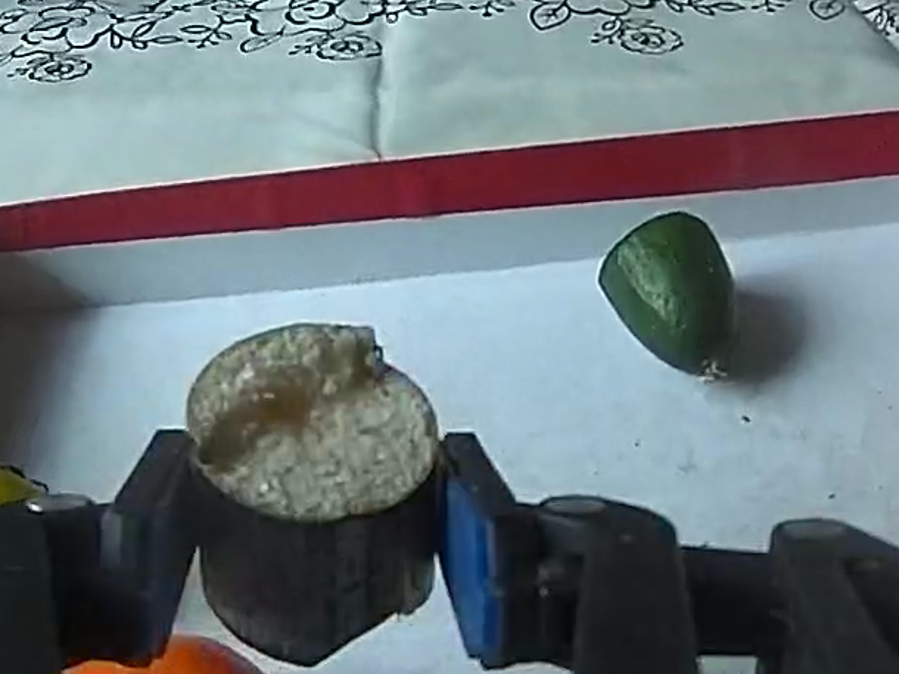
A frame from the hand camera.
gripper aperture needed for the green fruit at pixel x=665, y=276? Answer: A grasp on the green fruit at pixel x=665, y=276 requires a jaw opening of about 2.8 cm.
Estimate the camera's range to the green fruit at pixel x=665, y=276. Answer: From the viewpoint of this photo, the green fruit at pixel x=665, y=276 is 24.7 cm away.
